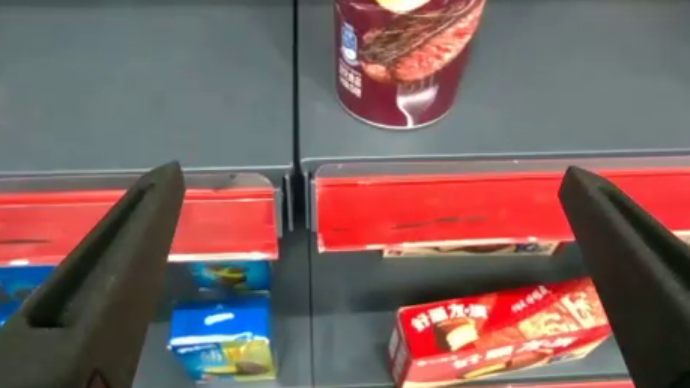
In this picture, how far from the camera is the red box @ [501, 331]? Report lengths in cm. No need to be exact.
47
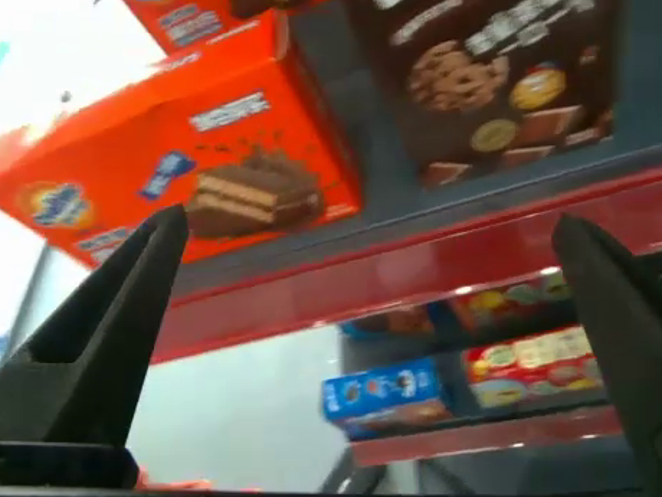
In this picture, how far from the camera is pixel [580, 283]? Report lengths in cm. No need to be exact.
11
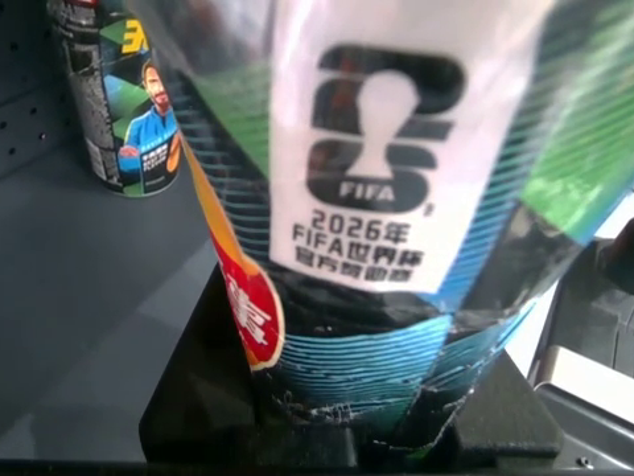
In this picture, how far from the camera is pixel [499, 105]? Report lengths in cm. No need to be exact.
4
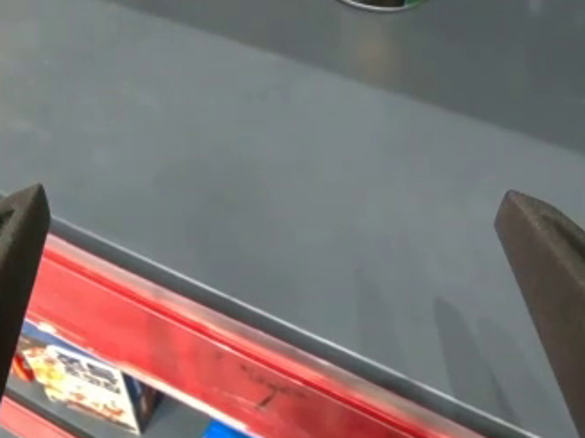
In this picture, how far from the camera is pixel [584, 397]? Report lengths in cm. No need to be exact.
10
